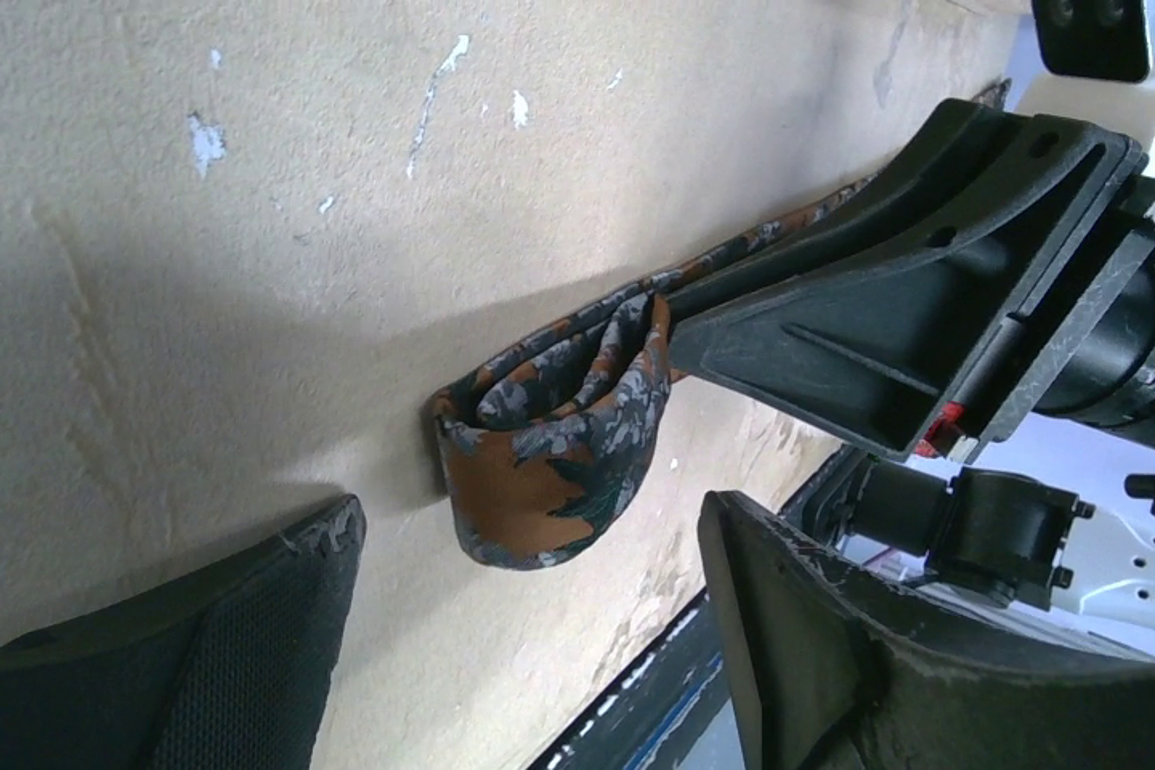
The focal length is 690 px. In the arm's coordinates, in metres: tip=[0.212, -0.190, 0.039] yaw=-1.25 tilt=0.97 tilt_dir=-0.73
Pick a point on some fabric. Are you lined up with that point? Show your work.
Fabric: pixel (547, 417)
Going straight down, the gripper lands at: (543, 508)
Offset right in the image ≈ 0.005 m
Offset up in the image ≈ 0.018 m
Image right, in the arm's axes = (cos(yaw), sin(yaw)) = (cos(-1.25), sin(-1.25)) = (0.315, -0.949)
Image up, in the arm's axes = (-sin(yaw), cos(yaw)) = (0.949, 0.315)
Move = offset right * image right + offset up * image up = 0.005 * (0.315, -0.949) + 0.018 * (0.949, 0.315) = (0.019, 0.001) m
New position = tip + move = (0.212, -0.190) + (0.019, 0.001) = (0.231, -0.189) m
Length of the move = sqrt(0.019^2 + 0.001^2) = 0.019 m
Lined up (within 0.02 m)? 0.019 < 0.02, so yes
